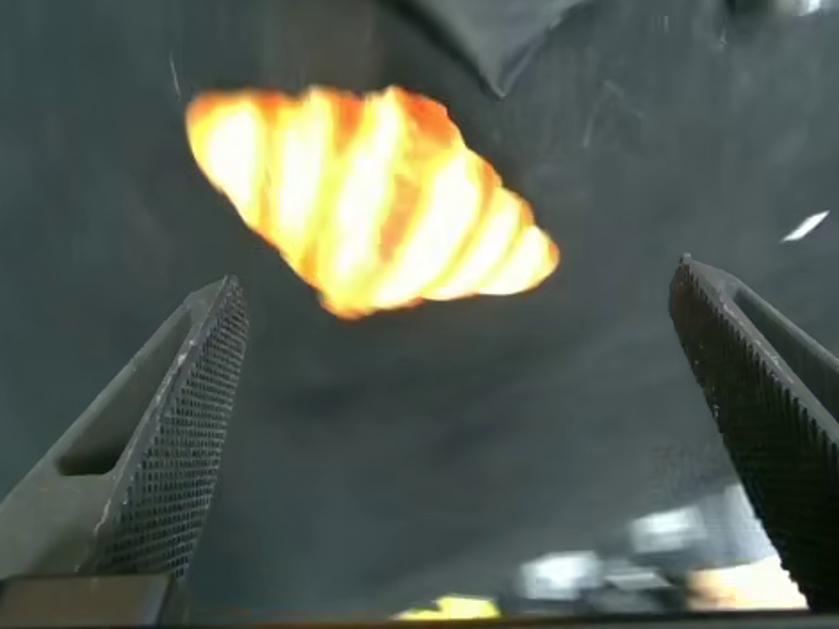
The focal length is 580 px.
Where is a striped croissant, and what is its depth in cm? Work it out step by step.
Pixel: (369, 191)
Opposite edges: (286, 261), (450, 119)
Size in pixels = sqrt((450 - 286)^2 + (261 - 119)^2) = 217 px
Real size: about 7.8 cm
Distance from the camera = focal length * real size / size in pixels = 580 * 7.8 / 217 = 20.8 cm
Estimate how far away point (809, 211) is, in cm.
34.1
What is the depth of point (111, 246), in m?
0.205
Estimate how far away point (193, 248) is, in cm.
21.5
